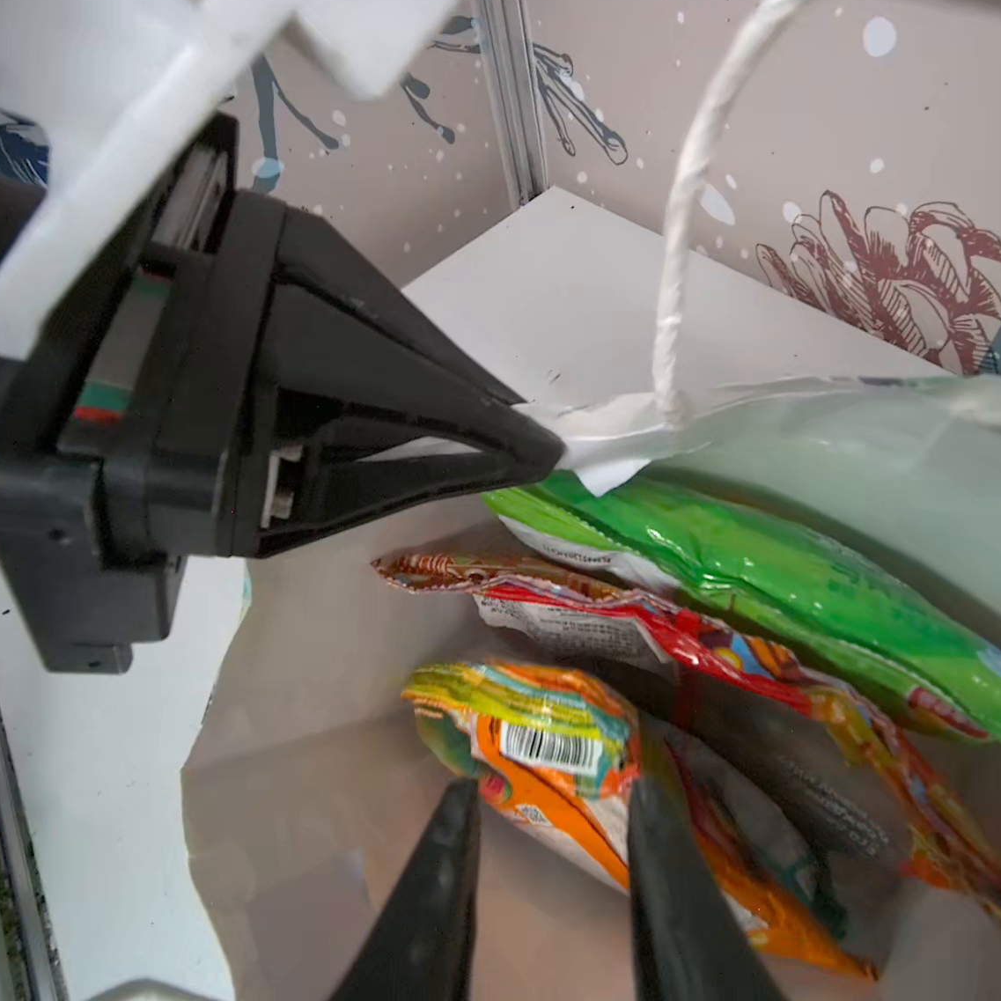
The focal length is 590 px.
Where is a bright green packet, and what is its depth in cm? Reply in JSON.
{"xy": [758, 570], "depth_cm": 17.1}
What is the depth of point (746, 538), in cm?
17.4
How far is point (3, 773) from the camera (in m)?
0.42
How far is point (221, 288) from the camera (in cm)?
10.8
